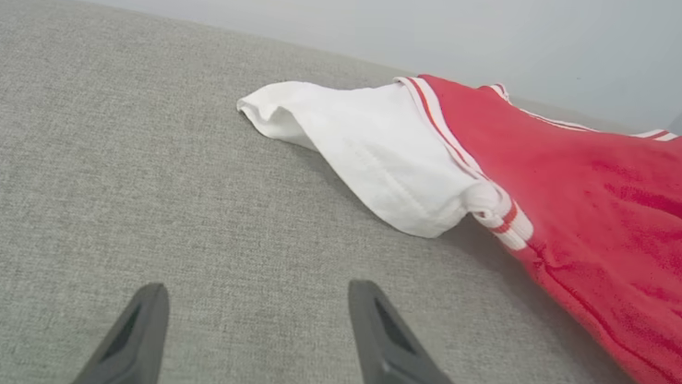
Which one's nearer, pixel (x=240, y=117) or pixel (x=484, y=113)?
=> pixel (x=240, y=117)
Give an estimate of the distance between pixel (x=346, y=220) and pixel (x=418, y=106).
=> approximately 9.1 cm
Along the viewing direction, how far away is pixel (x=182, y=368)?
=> approximately 14.5 cm
